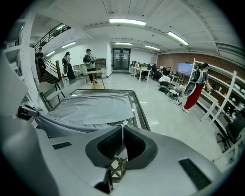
Q1. Tell me the distance between pixel (79, 131) and the table at (141, 107). In centimetres, please.
A1. 33.6

Q2. From where the camera sits, does the table at (141, 107) lie nearer than the pants at (92, 109)?
A2. no

Q3. Find the distance between pixel (79, 131) and the camera. In centimetres, please.
A3. 18.2

Q4. If I drew a straight line from the pants at (92, 109) to pixel (169, 64), how long would it be (centimetres)?
A4. 584.4

Q5. Give me the depth of pixel (168, 74). In centimetres, please.
A5. 303.4

Q6. For this image, is the camera closer to pixel (163, 102) or not, when compared with pixel (100, 114)?
A6. no

Q7. Checking: how far is pixel (168, 74) from pixel (163, 102) (centimetres)?
A7. 274.7

Q8. Less than 70 centimetres from the camera: is that where pixel (151, 119) is?
A8. no

